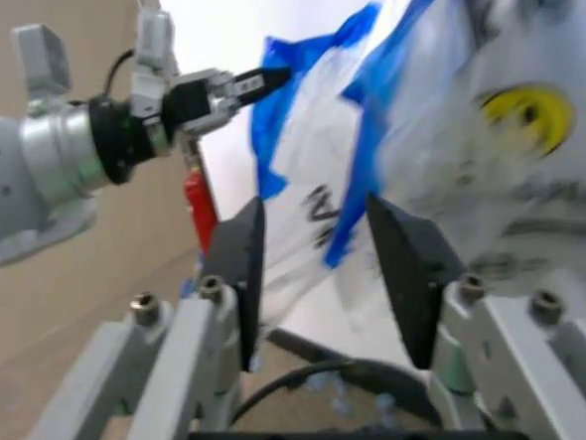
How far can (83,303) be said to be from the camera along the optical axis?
1.957 meters

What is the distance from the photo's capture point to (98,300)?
6.579 feet

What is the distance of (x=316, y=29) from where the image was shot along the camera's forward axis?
503mm

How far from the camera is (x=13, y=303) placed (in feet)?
5.724

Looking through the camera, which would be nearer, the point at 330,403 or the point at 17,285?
the point at 330,403

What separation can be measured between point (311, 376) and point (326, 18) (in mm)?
606

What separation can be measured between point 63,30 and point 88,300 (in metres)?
1.220

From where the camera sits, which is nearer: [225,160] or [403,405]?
[403,405]

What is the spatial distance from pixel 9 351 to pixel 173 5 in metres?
1.901

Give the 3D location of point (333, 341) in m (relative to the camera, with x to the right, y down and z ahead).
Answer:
(0.085, 0.195, 0.696)

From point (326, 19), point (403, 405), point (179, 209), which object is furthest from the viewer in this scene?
point (179, 209)

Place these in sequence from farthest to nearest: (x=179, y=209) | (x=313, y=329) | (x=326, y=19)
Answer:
1. (x=179, y=209)
2. (x=313, y=329)
3. (x=326, y=19)

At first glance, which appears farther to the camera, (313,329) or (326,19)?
(313,329)

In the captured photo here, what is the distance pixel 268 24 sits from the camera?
574mm

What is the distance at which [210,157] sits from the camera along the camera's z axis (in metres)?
0.865

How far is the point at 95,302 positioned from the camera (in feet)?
6.544

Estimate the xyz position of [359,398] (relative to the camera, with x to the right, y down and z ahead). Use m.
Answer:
(0.137, 0.281, 0.680)

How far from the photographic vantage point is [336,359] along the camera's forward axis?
709mm

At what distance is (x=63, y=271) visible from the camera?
1872mm

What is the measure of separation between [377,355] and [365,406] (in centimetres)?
11.1

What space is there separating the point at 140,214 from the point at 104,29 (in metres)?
0.884

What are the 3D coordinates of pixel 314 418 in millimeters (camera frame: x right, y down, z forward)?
(46, 327, 708)

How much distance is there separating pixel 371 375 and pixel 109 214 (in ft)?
6.268
